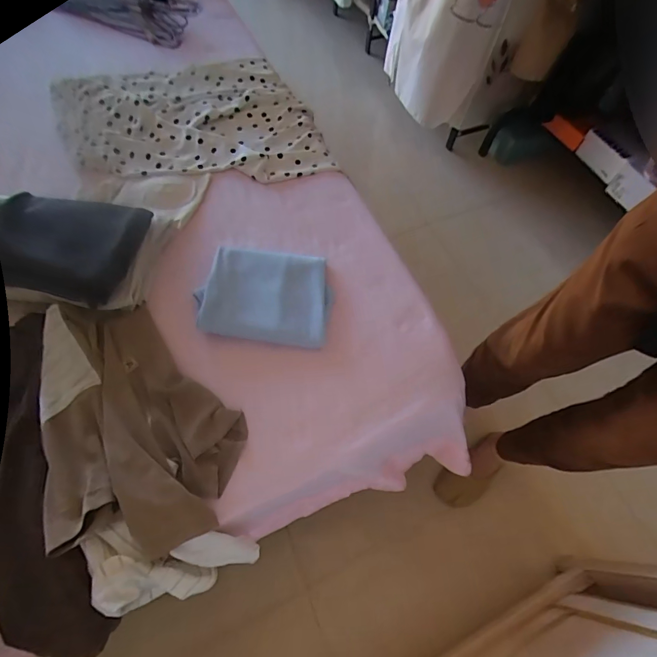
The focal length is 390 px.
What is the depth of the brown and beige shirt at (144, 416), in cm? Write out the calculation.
Opposite edges: (142, 305), (144, 554)
Physical size ≈ 34.1 cm
Size in the image = √((144 − 142)² + (554 − 305)²) = 249 px
Distance = focal length × physical size / size in the image = 390 × 34.1 / 249 = 53.4 cm
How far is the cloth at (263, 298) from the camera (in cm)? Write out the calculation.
Opposite edges: (194, 297), (331, 297)
Physical size ≈ 22.2 cm
Size in the image = 331 − 194 = 137 px
Distance = focal length × physical size / size in the image = 390 × 22.2 / 137 = 63.2 cm
